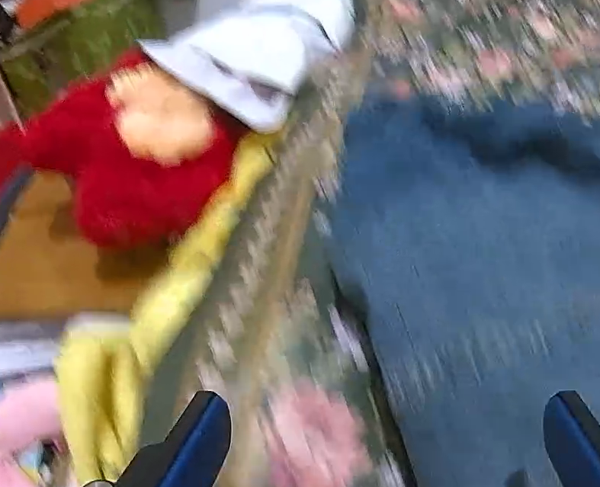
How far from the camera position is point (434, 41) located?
50.6 cm

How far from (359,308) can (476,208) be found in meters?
0.077

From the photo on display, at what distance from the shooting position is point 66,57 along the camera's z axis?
1.225 m

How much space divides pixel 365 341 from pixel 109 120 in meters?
0.370

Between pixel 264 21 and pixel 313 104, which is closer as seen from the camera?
pixel 313 104

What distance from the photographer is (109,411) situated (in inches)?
8.36

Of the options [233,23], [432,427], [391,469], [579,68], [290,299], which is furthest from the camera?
[233,23]

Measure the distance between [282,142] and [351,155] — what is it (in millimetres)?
136

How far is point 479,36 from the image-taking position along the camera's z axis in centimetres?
51.3

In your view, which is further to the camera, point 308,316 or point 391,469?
point 308,316

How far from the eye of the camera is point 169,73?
0.488 metres

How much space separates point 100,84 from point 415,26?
0.386 m

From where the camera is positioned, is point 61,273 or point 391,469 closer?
point 391,469

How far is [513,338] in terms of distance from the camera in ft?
0.537

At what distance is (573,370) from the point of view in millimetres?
147

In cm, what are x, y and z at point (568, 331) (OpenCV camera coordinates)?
(10.3, 3.4, 15.8)

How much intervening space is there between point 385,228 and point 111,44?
4.511 ft

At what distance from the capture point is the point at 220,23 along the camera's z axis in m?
0.606

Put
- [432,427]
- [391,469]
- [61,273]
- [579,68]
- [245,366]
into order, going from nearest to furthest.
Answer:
[432,427], [391,469], [245,366], [579,68], [61,273]

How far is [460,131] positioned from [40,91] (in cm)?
151.2

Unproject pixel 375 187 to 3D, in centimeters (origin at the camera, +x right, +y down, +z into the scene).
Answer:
(4.1, -3.1, 25.6)

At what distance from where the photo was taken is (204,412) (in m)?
0.102

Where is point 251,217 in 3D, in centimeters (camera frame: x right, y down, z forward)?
(-3.3, -1.8, 32.1)
